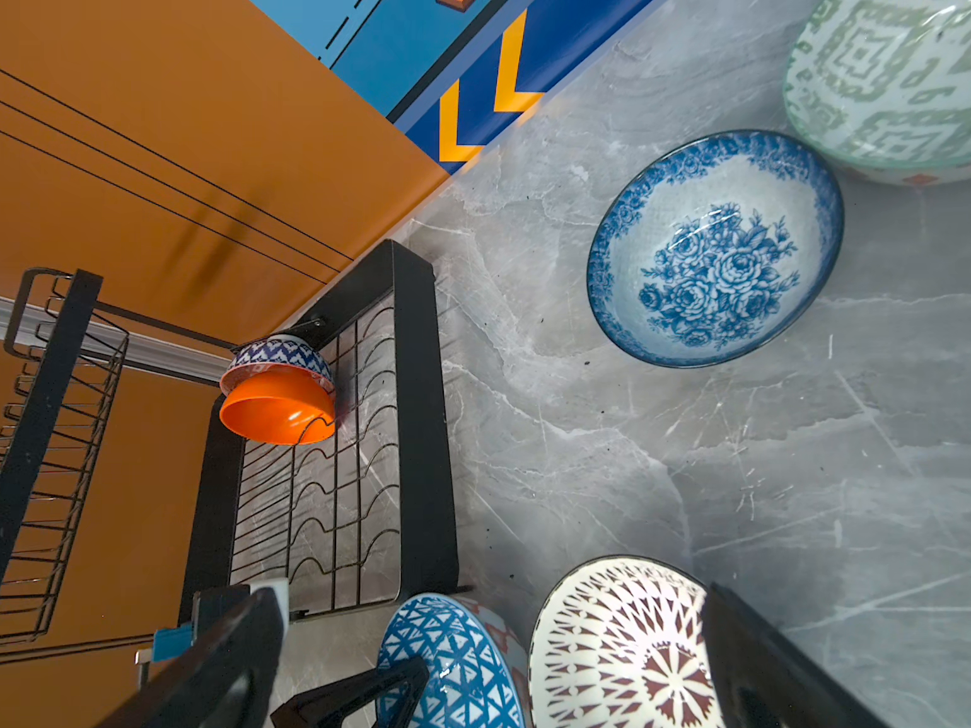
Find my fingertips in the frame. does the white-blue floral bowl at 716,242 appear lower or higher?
Higher

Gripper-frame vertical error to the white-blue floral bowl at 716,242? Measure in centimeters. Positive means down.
-3.6

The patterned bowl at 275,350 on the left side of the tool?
Yes

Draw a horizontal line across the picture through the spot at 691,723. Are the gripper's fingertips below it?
No

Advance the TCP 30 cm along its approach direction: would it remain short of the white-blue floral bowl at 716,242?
No

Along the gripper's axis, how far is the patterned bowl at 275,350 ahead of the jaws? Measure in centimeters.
33.9

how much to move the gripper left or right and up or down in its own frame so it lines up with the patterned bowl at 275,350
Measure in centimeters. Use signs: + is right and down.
(-21.7, 9.6)

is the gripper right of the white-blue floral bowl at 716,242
No

